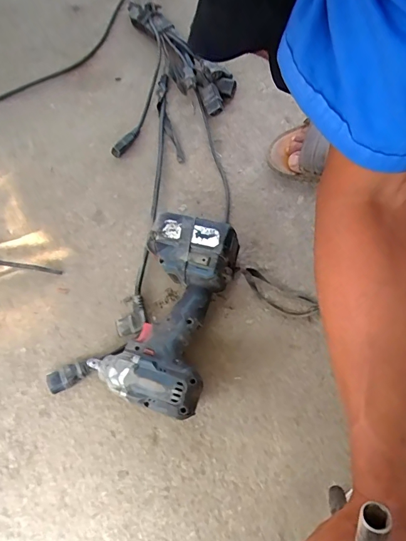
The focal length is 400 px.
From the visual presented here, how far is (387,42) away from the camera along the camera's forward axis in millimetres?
222

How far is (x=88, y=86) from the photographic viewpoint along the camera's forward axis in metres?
0.608

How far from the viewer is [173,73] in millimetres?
629

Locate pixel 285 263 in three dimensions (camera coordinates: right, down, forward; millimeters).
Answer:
(115, -9, 564)

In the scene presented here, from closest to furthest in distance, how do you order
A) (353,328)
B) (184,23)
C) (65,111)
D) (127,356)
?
(353,328)
(127,356)
(65,111)
(184,23)

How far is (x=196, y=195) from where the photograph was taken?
60.4 cm

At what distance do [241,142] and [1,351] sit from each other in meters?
0.457

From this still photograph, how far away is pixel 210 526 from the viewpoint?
0.455 meters

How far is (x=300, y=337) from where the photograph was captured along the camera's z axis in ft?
1.730

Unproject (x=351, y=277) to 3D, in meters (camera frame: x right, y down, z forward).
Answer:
(0.118, 0.005, 0.321)

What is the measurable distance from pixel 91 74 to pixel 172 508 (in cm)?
59.9

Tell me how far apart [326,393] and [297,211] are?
0.253 metres

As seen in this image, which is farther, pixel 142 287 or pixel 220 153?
pixel 220 153

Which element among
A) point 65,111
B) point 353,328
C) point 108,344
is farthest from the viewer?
point 65,111

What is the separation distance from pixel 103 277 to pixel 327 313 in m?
0.335

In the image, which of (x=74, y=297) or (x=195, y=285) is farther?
(x=74, y=297)

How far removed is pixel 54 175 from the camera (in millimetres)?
591

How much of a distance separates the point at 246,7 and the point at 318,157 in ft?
1.027

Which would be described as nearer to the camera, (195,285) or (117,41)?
(195,285)

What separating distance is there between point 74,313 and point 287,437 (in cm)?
31.8

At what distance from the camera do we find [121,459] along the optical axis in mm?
487

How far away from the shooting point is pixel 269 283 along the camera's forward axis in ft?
1.807

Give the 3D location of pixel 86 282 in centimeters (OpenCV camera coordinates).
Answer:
(-16.5, 1.6, 56.9)
